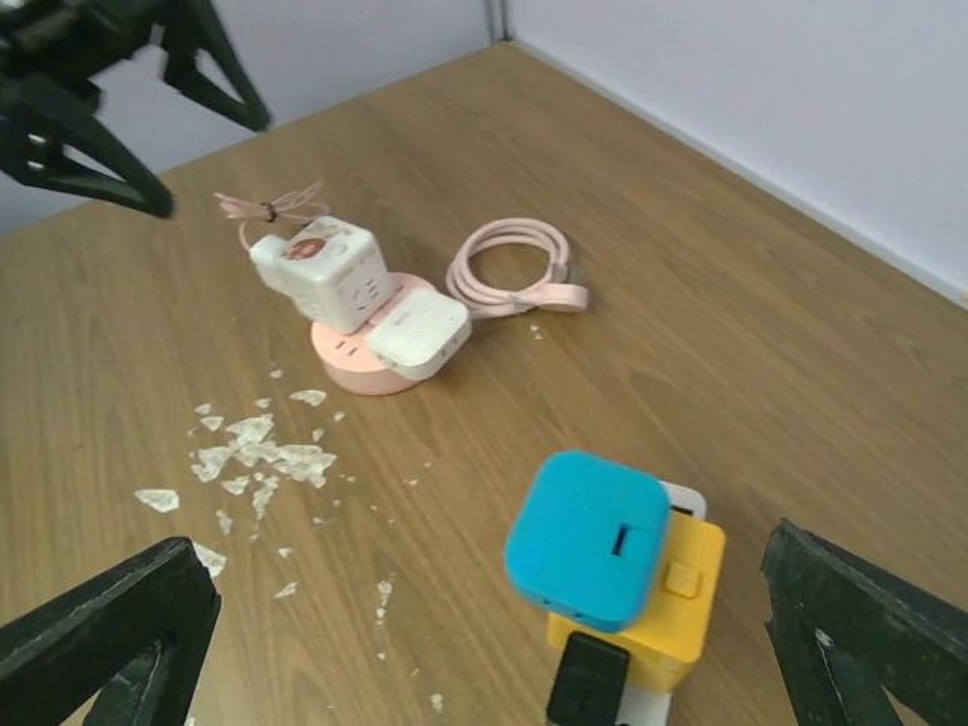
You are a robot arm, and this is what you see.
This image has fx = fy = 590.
As seen in the photo, from the black plug @ (587,681) the gripper is off to the left.
best vertical move in the frame to get closer to the black plug @ (587,681): down
Considering only the image's vertical axis, the way the black plug @ (587,681) lies from the blue cube adapter @ (587,537) is down.
To come in line with the gripper, the blue cube adapter @ (587,537) has to travel across the image to the left.
